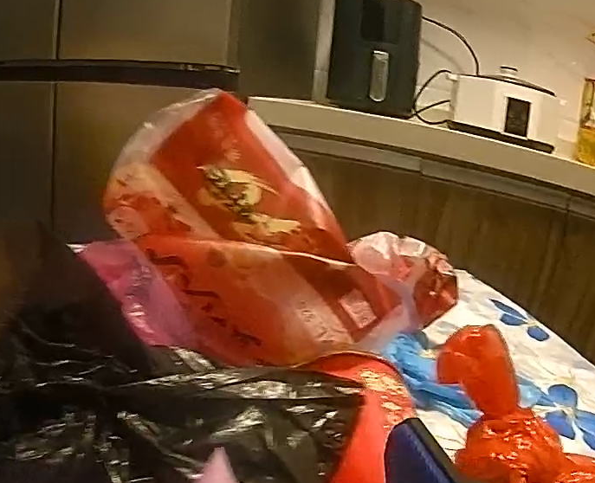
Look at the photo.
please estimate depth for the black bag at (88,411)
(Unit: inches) 6.5 in
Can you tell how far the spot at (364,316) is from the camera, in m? 0.242 m
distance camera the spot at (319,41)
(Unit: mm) 1490 mm
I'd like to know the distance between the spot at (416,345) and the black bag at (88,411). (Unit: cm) 25.1 cm
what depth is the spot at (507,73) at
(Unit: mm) 1201 mm
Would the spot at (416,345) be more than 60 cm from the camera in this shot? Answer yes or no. No
